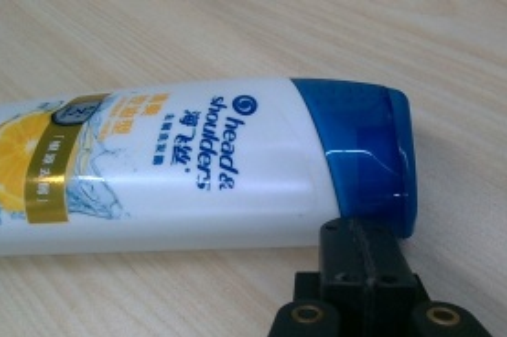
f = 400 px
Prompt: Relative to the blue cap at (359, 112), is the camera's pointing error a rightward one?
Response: no

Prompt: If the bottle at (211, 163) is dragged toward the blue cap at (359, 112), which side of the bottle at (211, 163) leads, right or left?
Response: right

